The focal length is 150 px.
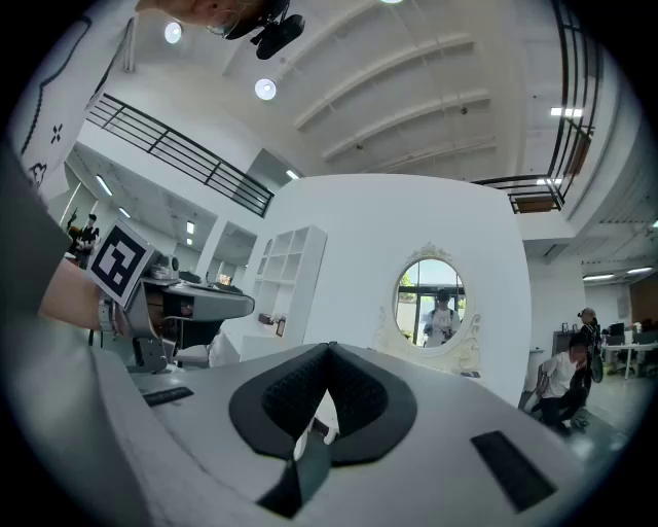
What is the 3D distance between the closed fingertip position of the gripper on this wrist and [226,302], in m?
0.12

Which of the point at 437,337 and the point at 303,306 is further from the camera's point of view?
the point at 303,306

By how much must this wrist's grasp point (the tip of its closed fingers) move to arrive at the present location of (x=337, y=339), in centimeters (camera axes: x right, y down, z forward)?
(7.7, 56.8, 107.7)

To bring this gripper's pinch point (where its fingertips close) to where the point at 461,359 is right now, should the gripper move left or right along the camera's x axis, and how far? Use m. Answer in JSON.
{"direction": "right", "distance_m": 0.701}

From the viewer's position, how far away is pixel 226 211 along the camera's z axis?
3014mm

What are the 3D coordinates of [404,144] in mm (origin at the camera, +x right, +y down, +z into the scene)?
(2375, -3715, 3924)

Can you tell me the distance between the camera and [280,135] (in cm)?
404.4

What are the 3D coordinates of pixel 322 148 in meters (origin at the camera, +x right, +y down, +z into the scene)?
(-0.240, -4.022, 4.777)

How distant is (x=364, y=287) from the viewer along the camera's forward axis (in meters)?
1.20

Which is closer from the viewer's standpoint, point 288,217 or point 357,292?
point 357,292

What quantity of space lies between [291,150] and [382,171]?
3148 millimetres

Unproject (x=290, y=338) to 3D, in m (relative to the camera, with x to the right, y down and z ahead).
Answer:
(-0.352, 0.687, 1.311)

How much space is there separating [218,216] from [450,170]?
21.640ft

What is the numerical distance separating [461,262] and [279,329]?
4.955ft

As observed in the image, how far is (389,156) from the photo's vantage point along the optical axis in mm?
4478

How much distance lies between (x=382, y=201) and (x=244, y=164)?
4235mm

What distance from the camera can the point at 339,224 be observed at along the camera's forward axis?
1674 mm

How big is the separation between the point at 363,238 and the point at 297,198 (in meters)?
1.88

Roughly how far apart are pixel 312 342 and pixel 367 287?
2.366ft

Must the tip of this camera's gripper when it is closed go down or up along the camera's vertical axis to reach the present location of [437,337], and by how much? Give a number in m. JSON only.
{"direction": "down", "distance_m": 0.384}

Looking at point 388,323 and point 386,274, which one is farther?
point 386,274

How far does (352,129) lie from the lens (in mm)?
3926

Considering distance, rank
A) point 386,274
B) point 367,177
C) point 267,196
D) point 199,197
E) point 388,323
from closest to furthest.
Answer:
point 388,323 → point 386,274 → point 367,177 → point 199,197 → point 267,196

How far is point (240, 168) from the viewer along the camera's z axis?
3.51m

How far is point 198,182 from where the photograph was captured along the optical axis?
2.55 meters

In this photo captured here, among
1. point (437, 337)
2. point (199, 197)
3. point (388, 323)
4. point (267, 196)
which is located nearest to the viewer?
point (437, 337)

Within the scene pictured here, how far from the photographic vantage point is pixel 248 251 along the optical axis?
15.296 feet
